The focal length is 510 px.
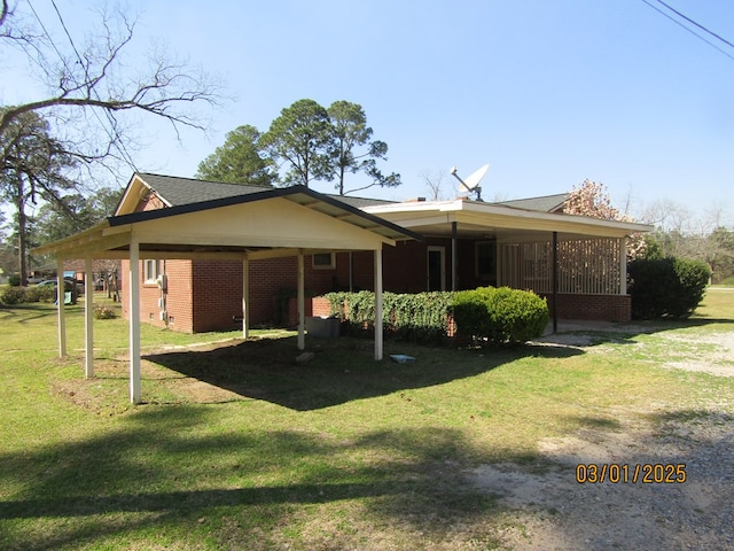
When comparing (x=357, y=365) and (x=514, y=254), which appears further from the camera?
(x=514, y=254)

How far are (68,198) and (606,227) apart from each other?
28.3m

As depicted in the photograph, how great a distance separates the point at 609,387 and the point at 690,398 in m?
0.97

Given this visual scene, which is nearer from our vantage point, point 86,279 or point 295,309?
point 86,279

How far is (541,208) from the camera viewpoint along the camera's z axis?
20297mm

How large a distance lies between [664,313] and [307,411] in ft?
46.1

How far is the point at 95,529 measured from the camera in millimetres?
3283

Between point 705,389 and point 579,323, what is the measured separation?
8.36m

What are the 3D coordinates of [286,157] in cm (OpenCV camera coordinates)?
(-640, -931, 4012)

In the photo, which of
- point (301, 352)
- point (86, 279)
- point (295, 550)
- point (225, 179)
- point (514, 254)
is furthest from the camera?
point (225, 179)

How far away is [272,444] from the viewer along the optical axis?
486cm

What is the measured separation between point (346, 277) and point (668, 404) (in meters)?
11.2

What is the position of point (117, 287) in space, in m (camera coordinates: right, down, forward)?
(-18.92, 0.91, 38.44)

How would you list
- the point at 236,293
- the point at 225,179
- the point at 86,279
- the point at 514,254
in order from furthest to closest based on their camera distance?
the point at 225,179, the point at 514,254, the point at 236,293, the point at 86,279

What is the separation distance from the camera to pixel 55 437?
5176mm

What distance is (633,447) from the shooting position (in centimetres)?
475

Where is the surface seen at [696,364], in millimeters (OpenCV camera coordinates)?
(5514, 1486, 8477)

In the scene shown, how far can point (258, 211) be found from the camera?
284 inches

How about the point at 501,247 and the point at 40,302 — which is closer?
the point at 501,247

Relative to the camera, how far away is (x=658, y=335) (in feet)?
39.1

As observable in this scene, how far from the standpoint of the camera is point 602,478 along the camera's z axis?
405cm

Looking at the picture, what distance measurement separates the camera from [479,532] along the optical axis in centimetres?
319

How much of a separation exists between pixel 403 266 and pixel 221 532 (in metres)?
14.3
